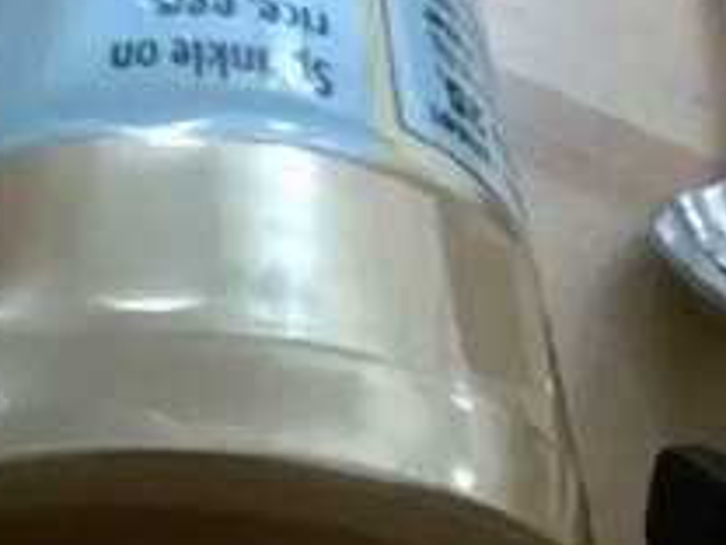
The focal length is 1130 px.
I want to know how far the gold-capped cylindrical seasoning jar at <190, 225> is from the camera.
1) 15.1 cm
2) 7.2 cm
2) 7.2 cm
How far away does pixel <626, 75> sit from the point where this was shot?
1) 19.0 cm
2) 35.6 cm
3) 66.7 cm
1) 19.0 cm
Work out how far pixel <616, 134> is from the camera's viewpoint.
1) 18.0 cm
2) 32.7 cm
1) 18.0 cm
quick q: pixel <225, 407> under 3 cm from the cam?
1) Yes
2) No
2) No
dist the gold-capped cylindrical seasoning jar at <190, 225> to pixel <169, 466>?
1.6 cm
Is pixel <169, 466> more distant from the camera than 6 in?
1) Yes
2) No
2) No
